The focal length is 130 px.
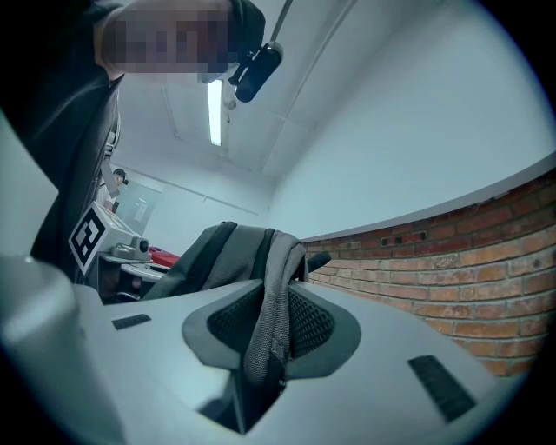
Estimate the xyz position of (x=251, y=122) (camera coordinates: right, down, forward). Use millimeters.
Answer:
(-409, -1707, 2010)

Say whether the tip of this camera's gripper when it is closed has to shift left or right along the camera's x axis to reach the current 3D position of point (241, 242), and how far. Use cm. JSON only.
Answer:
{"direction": "left", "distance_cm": 2.5}

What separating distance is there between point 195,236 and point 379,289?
2957 millimetres

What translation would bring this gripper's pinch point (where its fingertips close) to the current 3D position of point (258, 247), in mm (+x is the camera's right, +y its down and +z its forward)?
(-8, -26, 14)

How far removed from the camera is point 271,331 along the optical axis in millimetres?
80

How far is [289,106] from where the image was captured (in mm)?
1506

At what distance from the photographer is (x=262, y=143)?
7.942ft

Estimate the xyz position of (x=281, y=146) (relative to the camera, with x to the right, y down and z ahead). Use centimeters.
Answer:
(12.0, -134.3, 224.3)

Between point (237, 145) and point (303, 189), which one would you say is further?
point (237, 145)

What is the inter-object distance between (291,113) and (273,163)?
1.22 m

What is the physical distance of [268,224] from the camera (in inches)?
105.12

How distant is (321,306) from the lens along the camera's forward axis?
0.07m

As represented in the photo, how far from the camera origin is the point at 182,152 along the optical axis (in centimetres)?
273.7

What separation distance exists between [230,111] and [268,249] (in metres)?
2.65

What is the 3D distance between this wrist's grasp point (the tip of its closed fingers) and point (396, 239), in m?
0.71

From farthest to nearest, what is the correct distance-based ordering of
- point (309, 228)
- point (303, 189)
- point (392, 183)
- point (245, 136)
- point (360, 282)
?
point (245, 136) > point (303, 189) > point (309, 228) > point (360, 282) > point (392, 183)

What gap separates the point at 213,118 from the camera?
1.62 meters

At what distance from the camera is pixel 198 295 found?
0.223 feet

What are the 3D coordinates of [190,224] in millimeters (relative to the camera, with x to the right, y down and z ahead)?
(-1792, 122, 2528)

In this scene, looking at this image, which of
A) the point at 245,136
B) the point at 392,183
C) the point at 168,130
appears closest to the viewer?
the point at 392,183

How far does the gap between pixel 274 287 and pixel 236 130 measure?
2864mm

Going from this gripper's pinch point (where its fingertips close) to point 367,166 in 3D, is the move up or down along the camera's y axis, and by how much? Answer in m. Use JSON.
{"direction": "up", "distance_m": 0.359}

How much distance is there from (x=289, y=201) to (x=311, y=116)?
4.227 feet

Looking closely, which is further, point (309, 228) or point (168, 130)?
point (168, 130)

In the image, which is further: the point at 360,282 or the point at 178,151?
the point at 178,151

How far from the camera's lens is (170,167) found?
8.483 feet

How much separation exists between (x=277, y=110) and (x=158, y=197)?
302.4 cm
